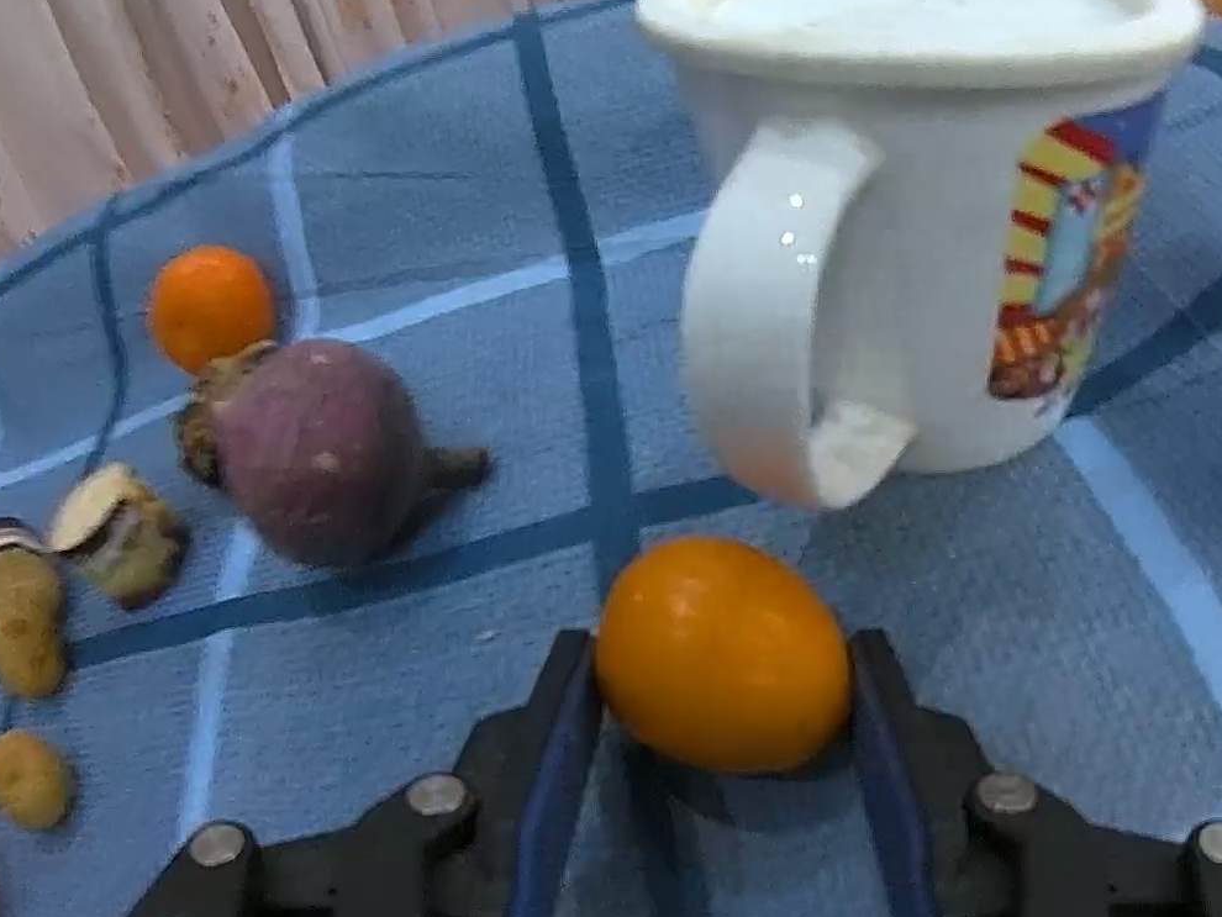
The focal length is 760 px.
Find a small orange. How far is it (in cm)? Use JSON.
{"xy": [723, 652], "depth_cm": 10.3}
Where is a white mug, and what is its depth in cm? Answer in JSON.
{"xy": [925, 211], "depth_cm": 10.2}
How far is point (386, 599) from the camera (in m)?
0.160
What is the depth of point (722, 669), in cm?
10.2
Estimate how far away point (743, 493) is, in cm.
16.4
